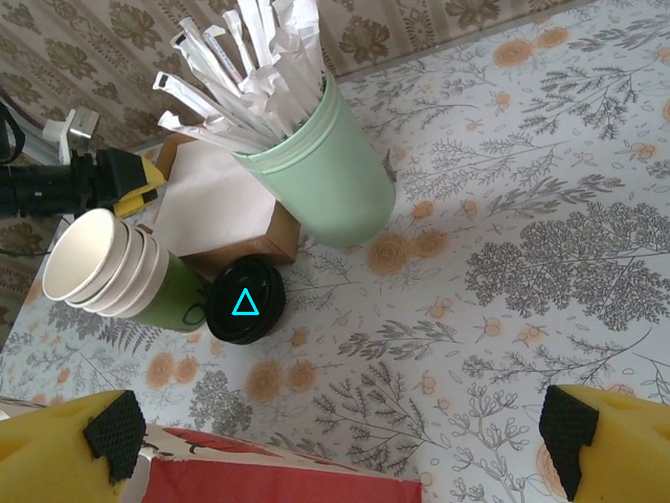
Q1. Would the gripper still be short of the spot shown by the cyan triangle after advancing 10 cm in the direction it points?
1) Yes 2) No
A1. 1

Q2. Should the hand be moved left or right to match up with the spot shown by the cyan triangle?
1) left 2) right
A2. 1

